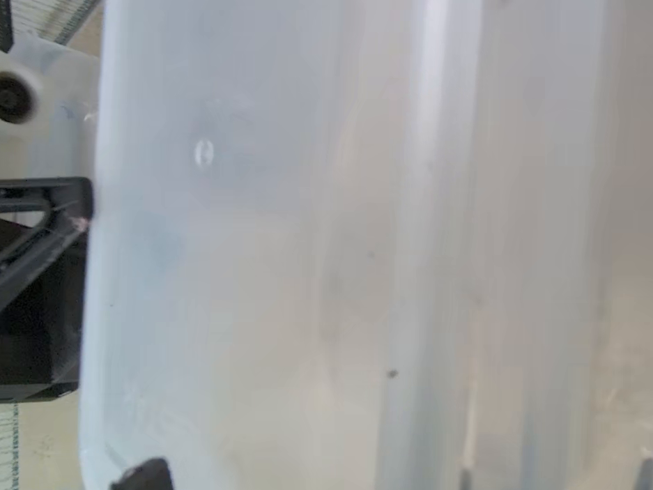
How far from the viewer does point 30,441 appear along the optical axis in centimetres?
67.2

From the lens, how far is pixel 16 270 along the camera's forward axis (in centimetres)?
18.7

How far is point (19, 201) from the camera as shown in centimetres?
19.0

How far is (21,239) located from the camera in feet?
0.63

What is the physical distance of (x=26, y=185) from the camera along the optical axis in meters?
0.19

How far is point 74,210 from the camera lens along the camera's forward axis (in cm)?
19.1

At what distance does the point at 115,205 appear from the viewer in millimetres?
186
